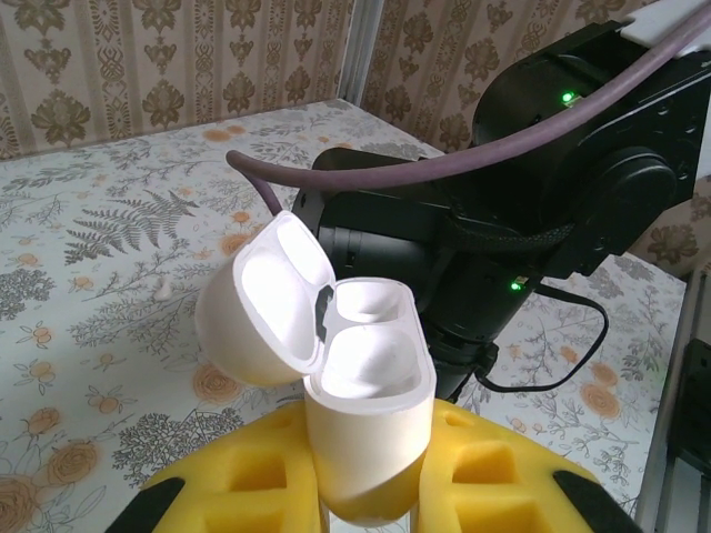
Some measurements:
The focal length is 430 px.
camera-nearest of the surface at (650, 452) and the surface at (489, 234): the surface at (489, 234)
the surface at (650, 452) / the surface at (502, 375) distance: 144 millimeters
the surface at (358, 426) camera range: 61 millimeters
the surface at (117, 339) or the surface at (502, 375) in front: the surface at (117, 339)
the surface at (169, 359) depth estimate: 350 millimeters
